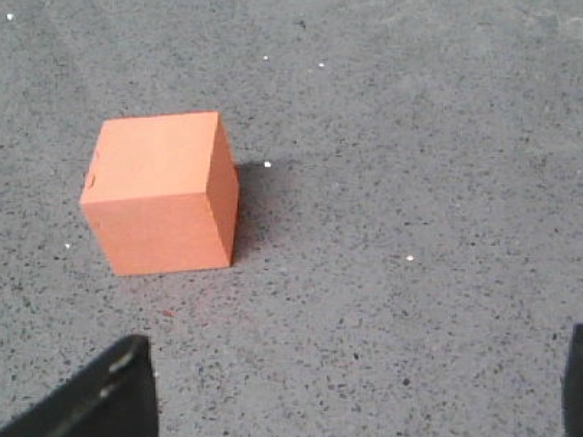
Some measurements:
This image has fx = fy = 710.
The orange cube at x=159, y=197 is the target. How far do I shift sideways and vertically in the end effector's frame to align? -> left by 9.9 centimetres, down by 5.0 centimetres
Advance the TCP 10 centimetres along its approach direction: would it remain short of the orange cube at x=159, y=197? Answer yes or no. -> yes
